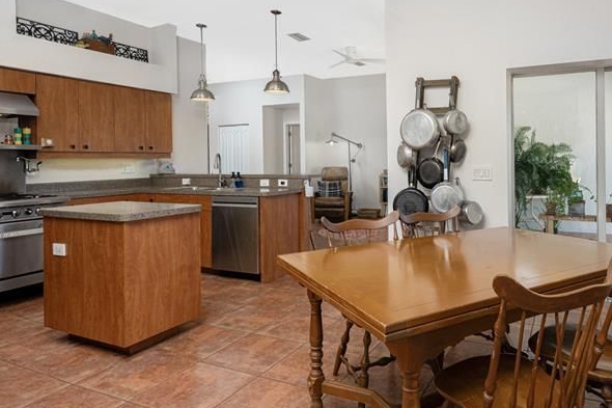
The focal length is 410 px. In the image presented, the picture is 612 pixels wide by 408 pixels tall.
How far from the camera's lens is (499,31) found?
3.00 metres

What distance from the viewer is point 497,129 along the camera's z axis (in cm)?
310

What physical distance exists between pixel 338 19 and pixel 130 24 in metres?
2.70

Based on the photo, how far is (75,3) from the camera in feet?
16.9

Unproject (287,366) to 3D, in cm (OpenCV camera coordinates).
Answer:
(-7, 92, 257)

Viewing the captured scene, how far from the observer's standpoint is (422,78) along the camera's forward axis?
10.9ft

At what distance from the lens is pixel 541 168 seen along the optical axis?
128 inches

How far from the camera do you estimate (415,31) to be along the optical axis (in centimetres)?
331

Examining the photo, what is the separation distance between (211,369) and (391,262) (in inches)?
54.6

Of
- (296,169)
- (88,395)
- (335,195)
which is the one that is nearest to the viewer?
(88,395)

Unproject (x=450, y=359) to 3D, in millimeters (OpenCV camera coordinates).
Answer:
(899, 934, 2500)

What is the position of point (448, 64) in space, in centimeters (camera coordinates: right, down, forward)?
(121, -118, 323)

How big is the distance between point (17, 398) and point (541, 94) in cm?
394

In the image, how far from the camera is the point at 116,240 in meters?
2.80

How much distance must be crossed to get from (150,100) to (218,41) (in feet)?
4.74

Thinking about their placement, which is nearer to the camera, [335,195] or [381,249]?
[381,249]

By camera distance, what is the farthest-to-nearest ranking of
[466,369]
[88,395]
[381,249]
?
[88,395] → [381,249] → [466,369]

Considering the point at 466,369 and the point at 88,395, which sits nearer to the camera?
the point at 466,369

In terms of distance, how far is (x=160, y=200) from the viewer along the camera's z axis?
16.8 ft

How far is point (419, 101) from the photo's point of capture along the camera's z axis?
3.30 metres

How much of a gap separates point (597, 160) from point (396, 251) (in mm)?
2249

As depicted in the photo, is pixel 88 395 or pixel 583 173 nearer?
pixel 88 395

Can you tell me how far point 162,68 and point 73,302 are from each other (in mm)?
3597
